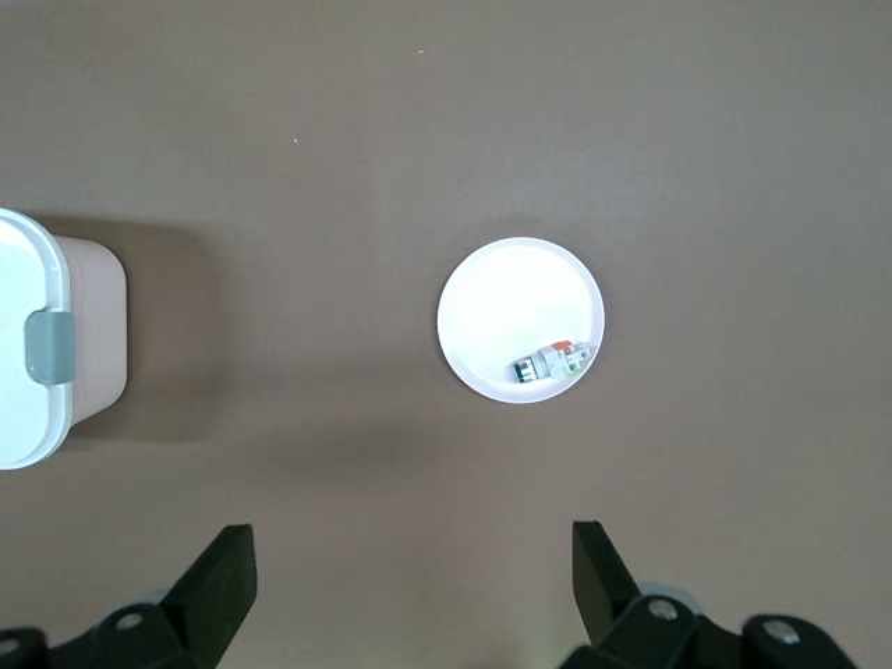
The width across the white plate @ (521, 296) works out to 19 cm.
